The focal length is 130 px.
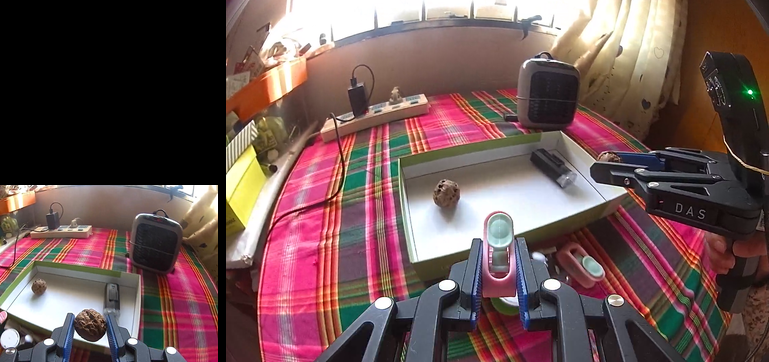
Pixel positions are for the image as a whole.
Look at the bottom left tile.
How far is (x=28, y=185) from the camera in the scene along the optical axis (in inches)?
17.20

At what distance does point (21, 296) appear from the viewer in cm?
22.1

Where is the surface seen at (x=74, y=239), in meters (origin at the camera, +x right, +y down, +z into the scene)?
(-0.118, -0.121, 0.436)

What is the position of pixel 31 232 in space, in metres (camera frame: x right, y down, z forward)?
(-0.315, -0.179, 0.455)

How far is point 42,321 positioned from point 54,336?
0.14m

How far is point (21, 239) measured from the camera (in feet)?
1.55

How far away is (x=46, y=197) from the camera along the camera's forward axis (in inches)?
21.38

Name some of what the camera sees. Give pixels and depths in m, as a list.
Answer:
- black flashlight (112, 298): 0.208 m
- white round lid (10, 338): 0.125 m
- walnut (90, 325): 0.099 m

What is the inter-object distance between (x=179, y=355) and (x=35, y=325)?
0.552ft

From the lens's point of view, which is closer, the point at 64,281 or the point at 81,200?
the point at 64,281

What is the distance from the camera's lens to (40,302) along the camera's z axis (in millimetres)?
216

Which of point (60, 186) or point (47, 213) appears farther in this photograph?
point (47, 213)

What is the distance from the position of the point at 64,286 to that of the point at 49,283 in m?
0.04

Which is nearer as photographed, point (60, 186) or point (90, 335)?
point (90, 335)

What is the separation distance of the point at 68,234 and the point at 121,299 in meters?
0.33

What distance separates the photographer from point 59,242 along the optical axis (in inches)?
16.58

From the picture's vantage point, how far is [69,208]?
0.57m

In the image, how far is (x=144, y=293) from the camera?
0.840 feet
